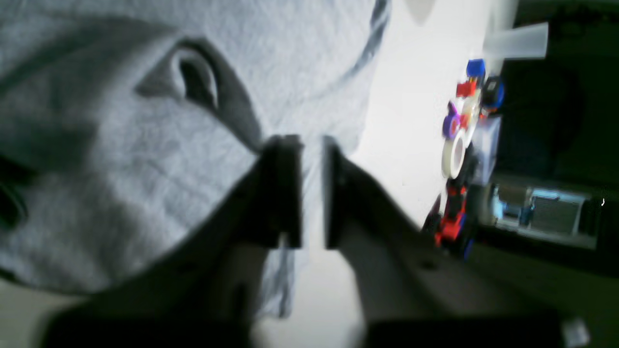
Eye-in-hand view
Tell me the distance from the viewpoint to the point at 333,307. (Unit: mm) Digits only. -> 331
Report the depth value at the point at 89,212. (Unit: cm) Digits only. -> 12.7
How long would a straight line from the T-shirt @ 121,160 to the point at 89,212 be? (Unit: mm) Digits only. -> 29
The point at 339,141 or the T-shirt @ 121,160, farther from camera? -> point at 339,141
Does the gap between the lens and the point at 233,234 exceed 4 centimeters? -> yes
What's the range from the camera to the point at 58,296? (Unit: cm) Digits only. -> 12.2
